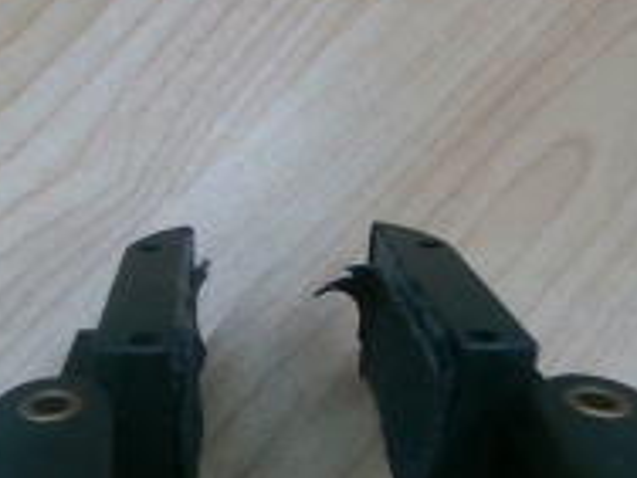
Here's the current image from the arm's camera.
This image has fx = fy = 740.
### From the camera, how far is pixel (513, 391) in millimeters? Roughly is fine.
about 75 mm

### Of pixel (123, 432) and pixel (364, 384), is the latter farther from the camera? Answer yes or no.
yes

### Work out how far pixel (567, 384) is from the camera's viewpoint. [millimeters] Roughly is fine.
about 75 mm

### How much distance lies between pixel (567, 384) and pixel (123, 432), point to point in millimeters? Roughly is fine.
about 44 mm

### Can you estimate how far pixel (394, 103) is from pixel (513, 391) in millimeters? Roughly is fine.
about 77 mm

